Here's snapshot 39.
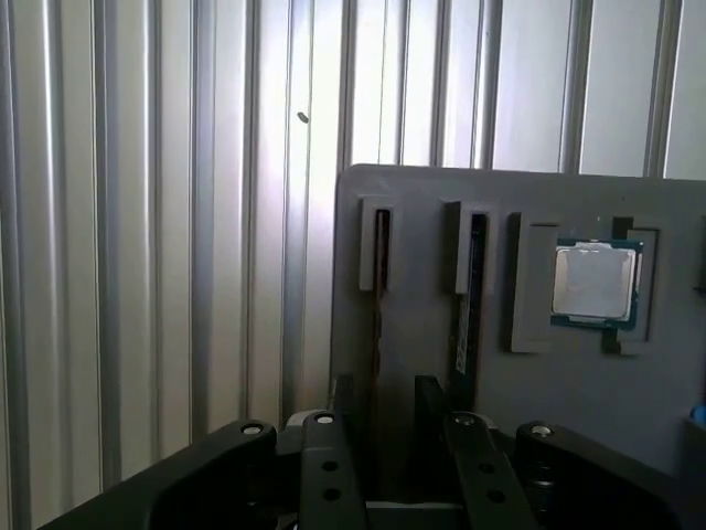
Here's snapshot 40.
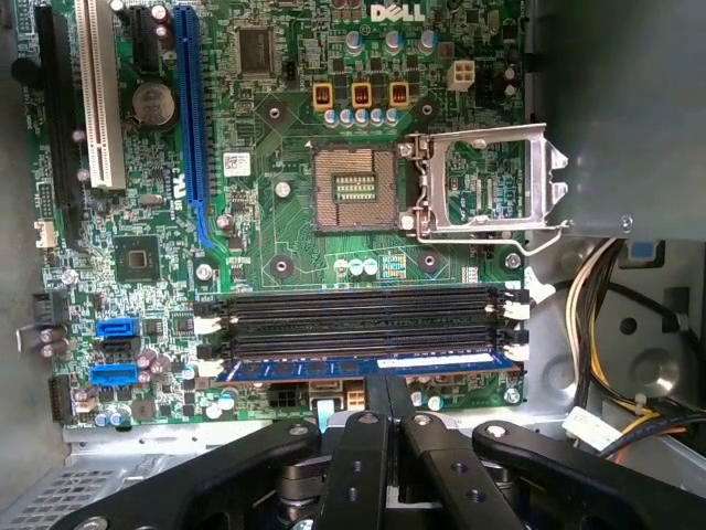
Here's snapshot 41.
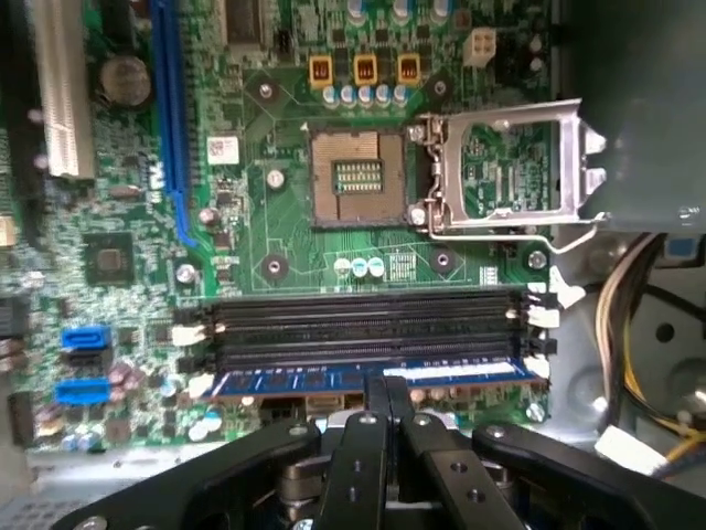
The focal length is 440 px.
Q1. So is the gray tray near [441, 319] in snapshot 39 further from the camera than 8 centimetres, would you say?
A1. yep

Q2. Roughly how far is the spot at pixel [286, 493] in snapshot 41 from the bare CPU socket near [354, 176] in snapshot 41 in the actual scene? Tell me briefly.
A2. About 13.0 centimetres, straight-line.

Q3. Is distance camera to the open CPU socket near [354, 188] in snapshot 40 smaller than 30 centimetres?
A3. yep

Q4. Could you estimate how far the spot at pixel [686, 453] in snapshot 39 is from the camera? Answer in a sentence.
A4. The depth is 19.4 centimetres.

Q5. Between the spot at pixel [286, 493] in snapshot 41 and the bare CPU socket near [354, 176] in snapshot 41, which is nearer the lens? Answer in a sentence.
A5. The spot at pixel [286, 493] in snapshot 41 sits closer.

